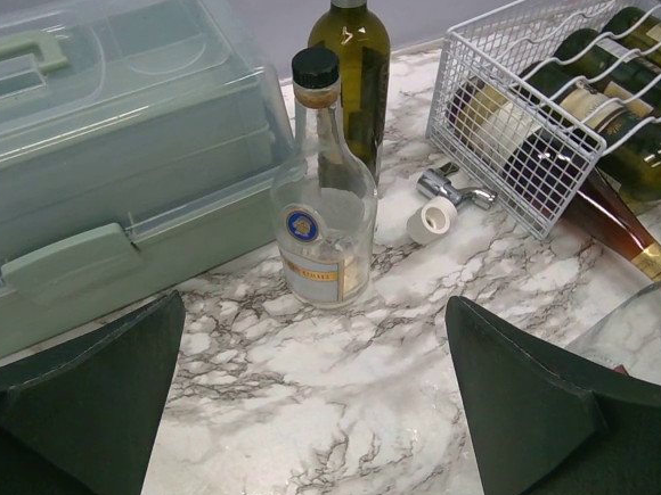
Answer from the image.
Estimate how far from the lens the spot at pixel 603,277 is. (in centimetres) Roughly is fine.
approximately 46 cm

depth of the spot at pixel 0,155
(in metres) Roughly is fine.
approximately 0.29 m

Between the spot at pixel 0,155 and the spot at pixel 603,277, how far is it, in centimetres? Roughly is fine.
approximately 54 cm

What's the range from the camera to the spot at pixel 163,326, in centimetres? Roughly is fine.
approximately 13 cm

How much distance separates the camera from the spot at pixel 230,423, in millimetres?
approximately 395 mm

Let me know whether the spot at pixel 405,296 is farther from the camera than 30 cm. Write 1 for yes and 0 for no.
1

